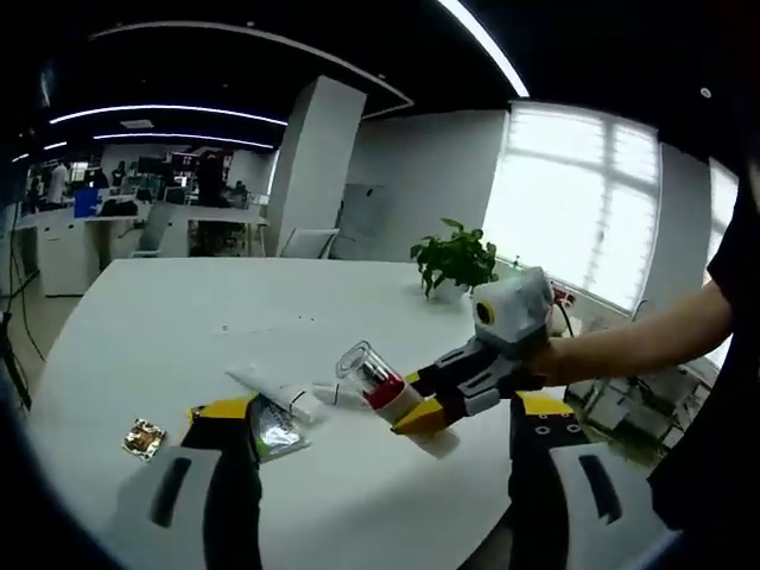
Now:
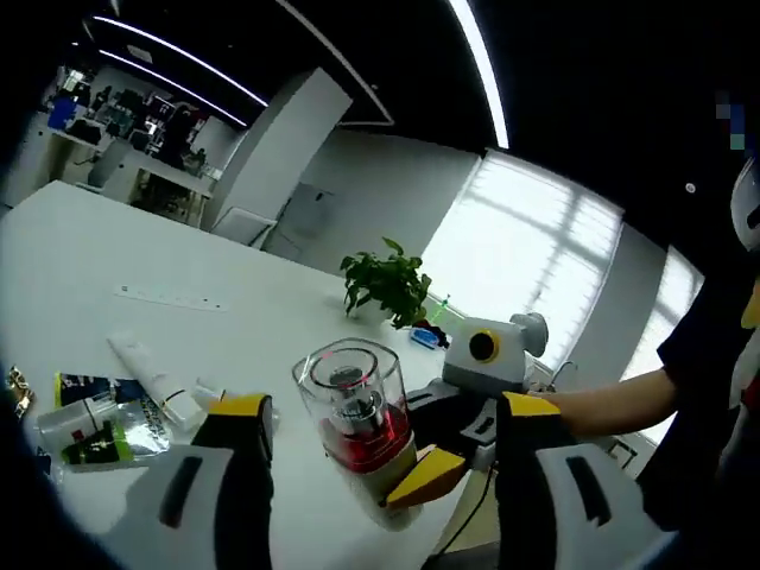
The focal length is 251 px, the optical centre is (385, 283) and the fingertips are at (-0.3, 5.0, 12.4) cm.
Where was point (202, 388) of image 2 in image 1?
[319, 387]
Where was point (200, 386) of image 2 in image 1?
[317, 385]
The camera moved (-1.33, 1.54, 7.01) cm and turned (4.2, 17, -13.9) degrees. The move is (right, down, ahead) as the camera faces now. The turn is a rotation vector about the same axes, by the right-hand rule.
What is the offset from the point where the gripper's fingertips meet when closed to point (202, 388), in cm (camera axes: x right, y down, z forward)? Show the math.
In image 1: (319, 387)
Lens distortion: too large to triangulate
Depth by eye ~ 23.2 cm
Right of the camera ~ -23.0 cm
Down from the camera ~ 13.2 cm
From the fingertips = (right, down, depth) - fingertips = (-23.0, 13.2, 23.2) - (-0.3, 5.0, 12.4) = (-22.7, 8.2, 10.8) cm
Is that point where the fingertips would close? no
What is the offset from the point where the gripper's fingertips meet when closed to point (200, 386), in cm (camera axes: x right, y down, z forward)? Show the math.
In image 1: (317, 385)
Lens distortion: too large to triangulate
Depth by eye ~ 23.2 cm
Right of the camera ~ -23.3 cm
Down from the camera ~ 12.9 cm
From the fingertips = (right, down, depth) - fingertips = (-23.3, 12.9, 23.2) - (-0.3, 5.0, 12.4) = (-23.0, 7.9, 10.8) cm
Is that point where the fingertips would close? no
